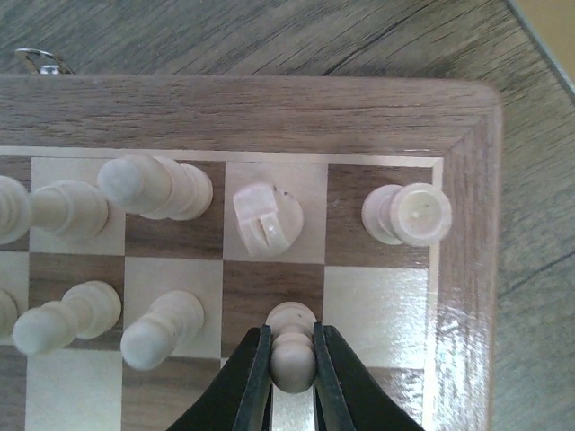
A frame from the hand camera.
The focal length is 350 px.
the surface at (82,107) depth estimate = 4.2 inches
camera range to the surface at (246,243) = 2.7 inches
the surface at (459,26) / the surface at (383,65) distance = 1.2 inches
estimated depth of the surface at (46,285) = 4.3 inches
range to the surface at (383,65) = 5.0 inches
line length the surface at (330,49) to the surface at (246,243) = 3.6 inches
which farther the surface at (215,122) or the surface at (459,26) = the surface at (459,26)
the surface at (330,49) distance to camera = 5.1 inches
